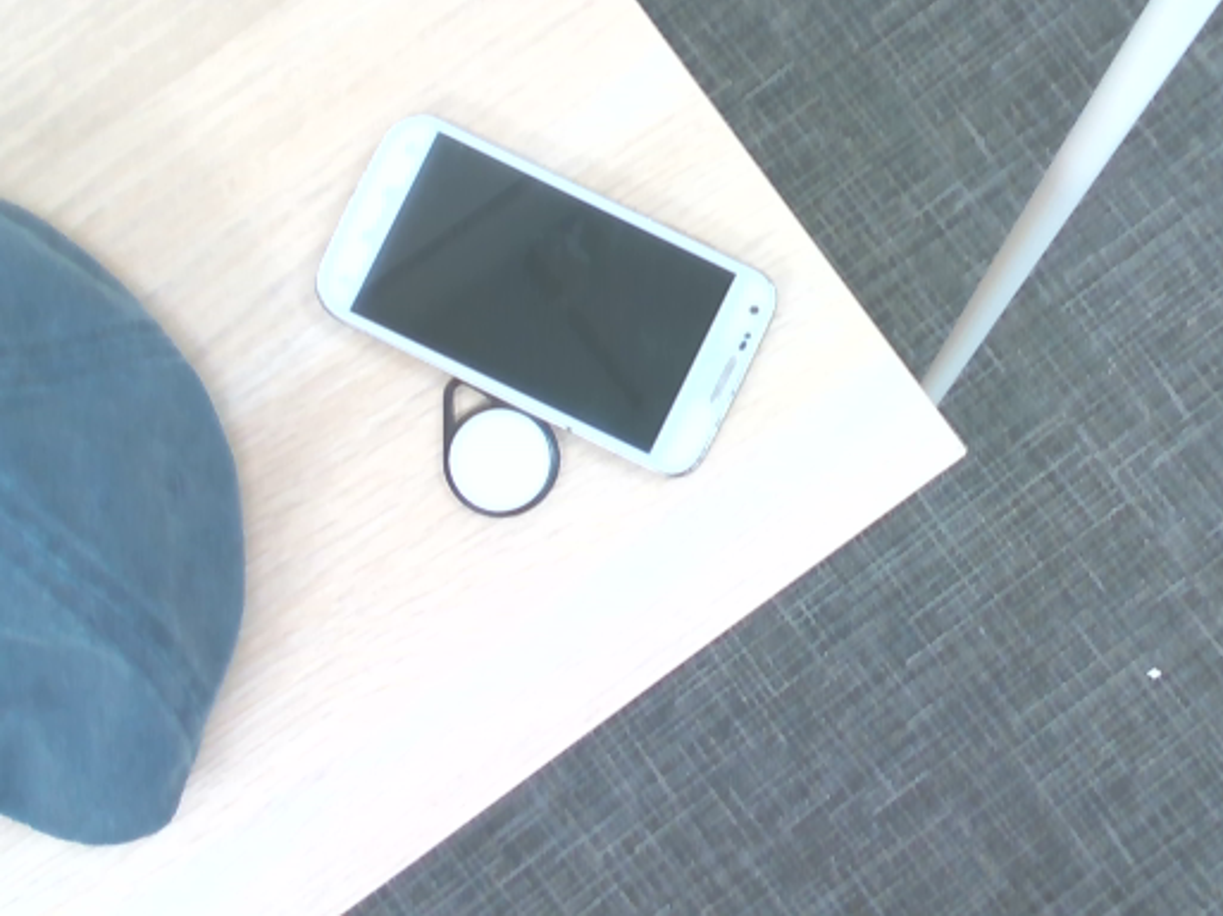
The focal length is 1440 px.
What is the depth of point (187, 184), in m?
0.443
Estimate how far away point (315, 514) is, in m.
0.440
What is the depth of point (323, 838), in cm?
43.6
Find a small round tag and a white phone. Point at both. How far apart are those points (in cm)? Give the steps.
Small round tag: pixel (501, 459), depth ~ 43.7 cm
White phone: pixel (549, 294), depth ~ 43.2 cm
Gap across the image ~ 5.2 cm
Depth gap = 43.7 - 43.2 = 0.5 cm
Straight-line distance = sqrt(gap across the image**2 + depth gap**2) = sqrt(5.2**2 + 0.5**2) = 5.2 cm
